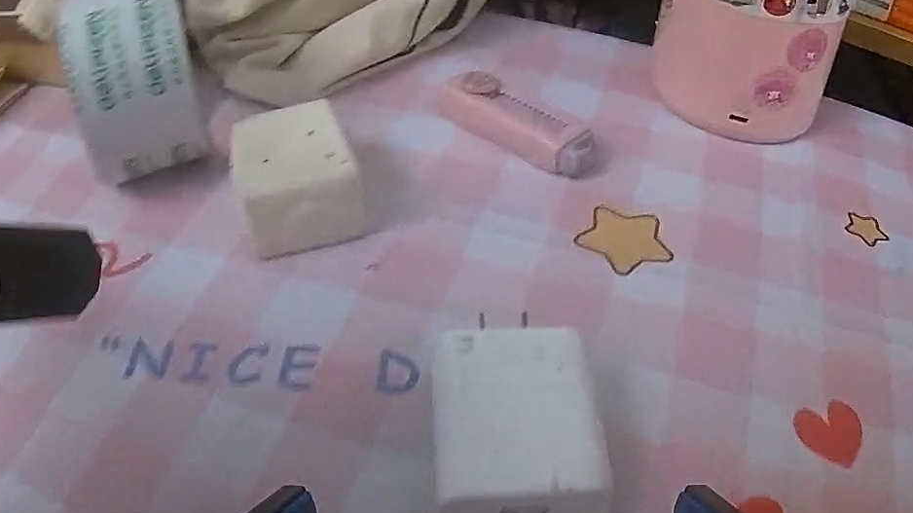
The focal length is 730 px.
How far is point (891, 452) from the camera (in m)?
0.207
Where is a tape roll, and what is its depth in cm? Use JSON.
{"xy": [129, 73], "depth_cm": 22.1}
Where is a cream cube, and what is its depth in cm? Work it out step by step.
Pixel: (299, 176)
Edge pixels: (234, 193), (358, 165)
Apparent size = sqrt((358 - 234)^2 + (193 - 165)^2) = 127 px
Actual size ≈ 4.3 cm
Distance from the camera = focal length * actual size / apparent size = 730 * 4.3 / 127 = 24.7 cm
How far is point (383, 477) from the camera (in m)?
0.197
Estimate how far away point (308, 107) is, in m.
0.260
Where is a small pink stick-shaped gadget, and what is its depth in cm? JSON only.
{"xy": [525, 124], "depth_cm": 28.3}
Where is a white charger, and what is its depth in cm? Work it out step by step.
Pixel: (520, 431)
Edge pixels: (432, 436), (602, 426)
Apparent size = sqrt((602 - 432)^2 + (436 - 426)^2) = 170 px
Actual size ≈ 4.3 cm
Distance from the camera = focal length * actual size / apparent size = 730 * 4.3 / 170 = 18.5 cm
